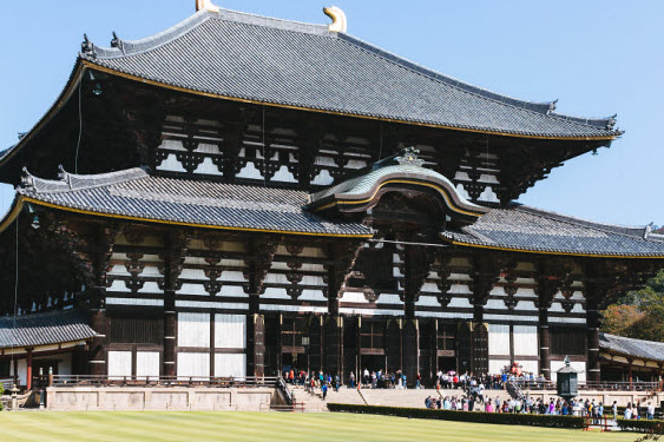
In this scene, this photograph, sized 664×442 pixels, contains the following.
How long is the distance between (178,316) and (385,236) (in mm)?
12354

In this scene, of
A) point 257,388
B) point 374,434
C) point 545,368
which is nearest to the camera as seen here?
point 374,434

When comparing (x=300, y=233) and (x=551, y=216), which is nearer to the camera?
(x=300, y=233)

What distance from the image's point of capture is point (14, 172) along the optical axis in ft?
214

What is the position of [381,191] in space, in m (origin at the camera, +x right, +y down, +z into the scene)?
(2.49, -1.48, 49.96)

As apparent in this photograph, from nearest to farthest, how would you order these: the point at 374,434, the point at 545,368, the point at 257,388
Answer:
the point at 374,434
the point at 257,388
the point at 545,368

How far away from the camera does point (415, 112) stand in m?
56.5

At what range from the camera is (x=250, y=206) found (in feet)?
161

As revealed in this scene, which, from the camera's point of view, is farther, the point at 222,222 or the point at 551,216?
the point at 551,216

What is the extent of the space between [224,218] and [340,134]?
11377mm

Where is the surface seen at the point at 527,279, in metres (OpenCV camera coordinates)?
(11.14, 3.35, 56.63)

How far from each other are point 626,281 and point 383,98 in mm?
17536

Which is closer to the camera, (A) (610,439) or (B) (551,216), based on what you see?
(A) (610,439)

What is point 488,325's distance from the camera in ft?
181

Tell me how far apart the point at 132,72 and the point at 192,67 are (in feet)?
23.7

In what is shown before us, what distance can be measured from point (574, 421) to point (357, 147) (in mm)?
22825

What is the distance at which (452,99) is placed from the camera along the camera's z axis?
202 ft

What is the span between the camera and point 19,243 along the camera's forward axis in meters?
53.4

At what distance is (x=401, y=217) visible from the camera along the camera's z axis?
52.1 metres

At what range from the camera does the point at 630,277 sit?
188ft

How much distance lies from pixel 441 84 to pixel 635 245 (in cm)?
1634

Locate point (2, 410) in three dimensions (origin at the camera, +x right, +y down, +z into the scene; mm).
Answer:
(-13280, 7664, 39946)

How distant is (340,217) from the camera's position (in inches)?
1980
